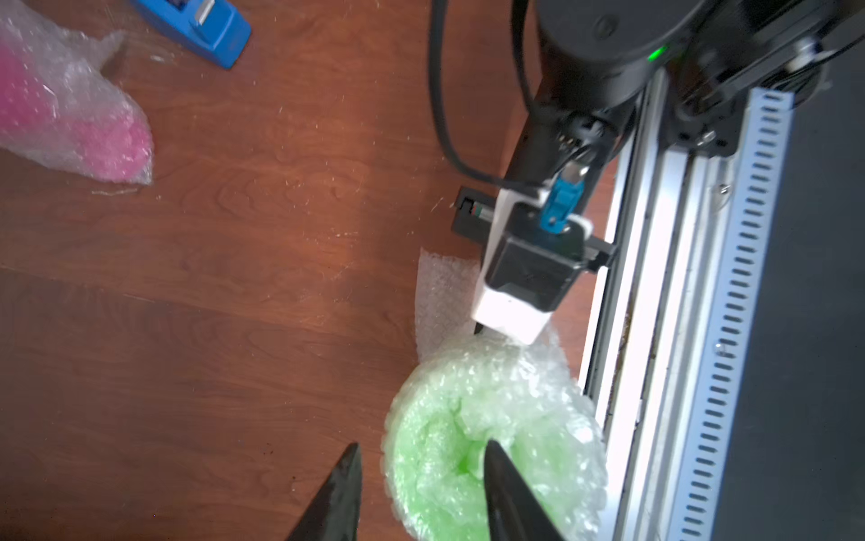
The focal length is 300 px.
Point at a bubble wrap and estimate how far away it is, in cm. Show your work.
Location: (491, 387)
Edges: (385, 435), (600, 435)
Apparent span = 600 - 385 = 215 px
True span: about 10.1 cm
Distance from the camera = focal length * true span / apparent span = 300 * 10.1 / 215 = 14.1 cm
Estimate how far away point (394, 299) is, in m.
0.312
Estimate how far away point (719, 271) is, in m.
0.299
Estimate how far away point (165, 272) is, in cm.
32.4
